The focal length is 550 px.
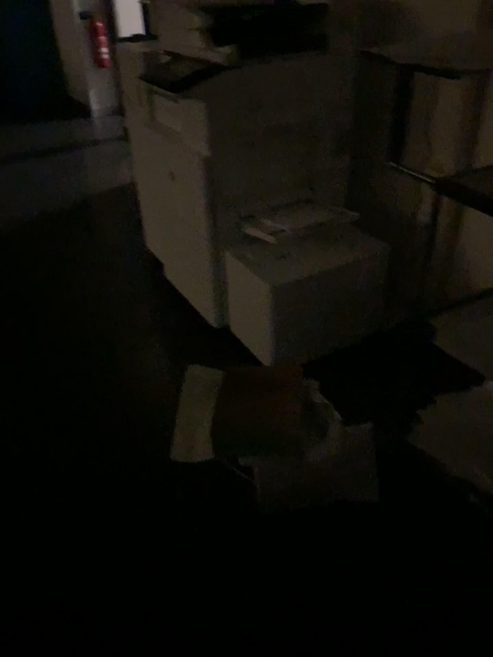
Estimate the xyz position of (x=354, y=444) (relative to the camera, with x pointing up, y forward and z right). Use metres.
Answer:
(-0.38, 1.70, 0.34)

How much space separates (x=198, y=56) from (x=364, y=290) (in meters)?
1.04

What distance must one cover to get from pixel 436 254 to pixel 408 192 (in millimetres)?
266

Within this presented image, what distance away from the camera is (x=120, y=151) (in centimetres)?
456

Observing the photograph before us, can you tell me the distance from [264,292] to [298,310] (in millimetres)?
144

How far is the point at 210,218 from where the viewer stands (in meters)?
2.05

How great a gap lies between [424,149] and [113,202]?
2257 mm

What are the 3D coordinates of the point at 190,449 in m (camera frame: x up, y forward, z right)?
(-0.35, 1.52, -0.15)

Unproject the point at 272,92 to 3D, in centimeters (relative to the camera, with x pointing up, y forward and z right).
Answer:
(81, 194, 9)

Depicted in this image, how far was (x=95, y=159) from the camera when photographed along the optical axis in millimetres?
4469

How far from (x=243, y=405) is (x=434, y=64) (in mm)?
1261

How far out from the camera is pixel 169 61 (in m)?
2.15

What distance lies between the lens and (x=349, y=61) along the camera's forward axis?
206 cm

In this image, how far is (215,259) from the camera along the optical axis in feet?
6.82

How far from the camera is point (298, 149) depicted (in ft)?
6.61

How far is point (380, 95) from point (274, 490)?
1501mm

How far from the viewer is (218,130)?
74.8 inches

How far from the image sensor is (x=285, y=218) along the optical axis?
80.0 inches
